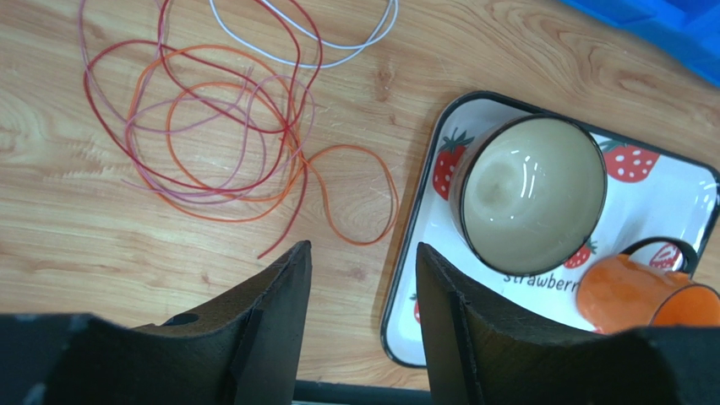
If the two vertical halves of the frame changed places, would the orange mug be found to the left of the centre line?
yes
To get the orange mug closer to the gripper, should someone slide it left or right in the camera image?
left
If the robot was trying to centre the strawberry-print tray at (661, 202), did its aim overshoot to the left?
yes
